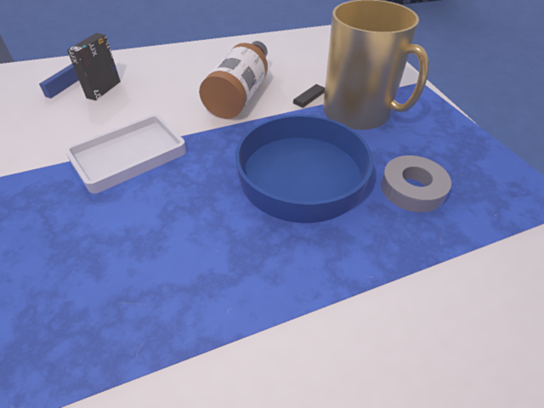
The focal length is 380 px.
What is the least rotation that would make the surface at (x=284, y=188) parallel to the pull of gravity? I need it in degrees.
Approx. 90°.
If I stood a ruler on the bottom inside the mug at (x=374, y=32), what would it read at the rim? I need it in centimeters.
Approx. 12.0 centimetres.
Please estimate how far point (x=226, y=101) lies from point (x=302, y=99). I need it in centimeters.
Approx. 11.0 centimetres.
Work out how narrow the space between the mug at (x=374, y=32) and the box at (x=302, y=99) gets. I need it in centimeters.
Approx. 1.4 centimetres.
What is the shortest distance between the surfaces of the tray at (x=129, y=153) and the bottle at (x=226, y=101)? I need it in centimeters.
Approx. 5.6 centimetres.
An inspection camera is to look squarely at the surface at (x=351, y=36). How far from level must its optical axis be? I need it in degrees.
Approx. 0°.
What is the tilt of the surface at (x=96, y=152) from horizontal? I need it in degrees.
Approx. 0°.
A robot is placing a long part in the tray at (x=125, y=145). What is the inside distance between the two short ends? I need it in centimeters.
Approx. 11.0 centimetres.
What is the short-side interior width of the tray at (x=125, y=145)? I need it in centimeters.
Approx. 7.0 centimetres.
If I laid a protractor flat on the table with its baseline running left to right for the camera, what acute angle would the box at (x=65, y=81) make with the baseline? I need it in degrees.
Approx. 67°.
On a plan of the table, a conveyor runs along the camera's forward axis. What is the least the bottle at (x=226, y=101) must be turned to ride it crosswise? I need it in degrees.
Approx. 71°.
